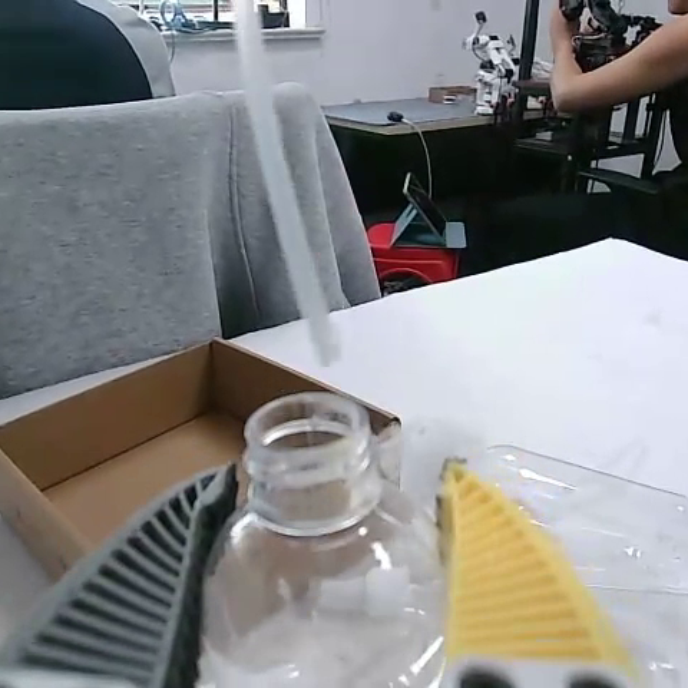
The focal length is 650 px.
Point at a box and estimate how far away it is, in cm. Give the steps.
Location: (69, 469)
Endpoints: (2, 514), (249, 352)
Size in pixels = sqrt((249 - 2)^2 + (514 - 352)^2) = 295 px
Actual size ≈ 15.9 cm
Depth = focal length * actual size / size in pixels = 650 * 15.9 / 295 = 35.0 cm
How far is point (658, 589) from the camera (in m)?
0.27
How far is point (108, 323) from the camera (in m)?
0.48
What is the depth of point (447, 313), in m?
0.54
